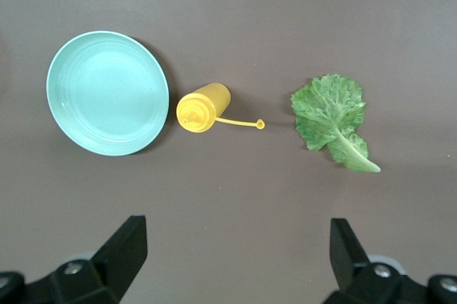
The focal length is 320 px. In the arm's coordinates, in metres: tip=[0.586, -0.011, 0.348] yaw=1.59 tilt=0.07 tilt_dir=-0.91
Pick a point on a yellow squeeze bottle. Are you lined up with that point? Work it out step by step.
Yellow squeeze bottle: pixel (200, 107)
Spot straight below the gripper: (265, 112)
Offset right in the image ≈ -0.068 m
Offset up in the image ≈ 0.032 m
Image right, in the arm's axes = (cos(yaw), sin(yaw)) = (cos(1.59), sin(1.59)) = (-0.019, 1.000)
Image up, in the arm's axes = (-sin(yaw), cos(yaw)) = (-1.000, -0.019)
Move = offset right × image right + offset up × image up = -0.068 × (-0.019, 1.000) + 0.032 × (-1.000, -0.019) = (-0.031, -0.069) m
New position = tip + move = (0.586, -0.011) + (-0.031, -0.069) = (0.555, -0.080) m
Distance to move = √((-0.031)² + (-0.069)²) = 0.076 m
Lined up (within 0.02 m)? 0.076 ≥ 0.02, so no
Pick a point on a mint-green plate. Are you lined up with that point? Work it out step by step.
Mint-green plate: pixel (107, 85)
Spot straight below the gripper: (265, 112)
Offset right in the image ≈ -0.258 m
Offset up in the image ≈ 0.046 m
Image right, in the arm's axes = (cos(yaw), sin(yaw)) = (cos(1.59), sin(1.59)) = (-0.019, 1.000)
Image up, in the arm's axes = (-sin(yaw), cos(yaw)) = (-1.000, -0.019)
Move = offset right × image right + offset up × image up = -0.258 × (-0.019, 1.000) + 0.046 × (-1.000, -0.019) = (-0.041, -0.259) m
New position = tip + move = (0.586, -0.011) + (-0.041, -0.259) = (0.545, -0.270) m
Distance to move = √((-0.041)² + (-0.259)²) = 0.262 m
Lined up (within 0.02 m)? 0.262 ≥ 0.02, so no
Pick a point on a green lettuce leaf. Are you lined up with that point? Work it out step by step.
Green lettuce leaf: pixel (329, 104)
Spot straight below the gripper: (265, 112)
Offset right in the image ≈ 0.098 m
Offset up in the image ≈ 0.015 m
Image right, in the arm's axes = (cos(yaw), sin(yaw)) = (cos(1.59), sin(1.59)) = (-0.019, 1.000)
Image up, in the arm's axes = (-sin(yaw), cos(yaw)) = (-1.000, -0.019)
Move = offset right × image right + offset up × image up = 0.098 × (-0.019, 1.000) + 0.015 × (-1.000, -0.019) = (-0.017, 0.098) m
New position = tip + move = (0.586, -0.011) + (-0.017, 0.098) = (0.569, 0.087) m
Distance to move = √((-0.017)² + 0.098²) = 0.099 m
Lined up (within 0.02 m)? 0.099 ≥ 0.02, so no
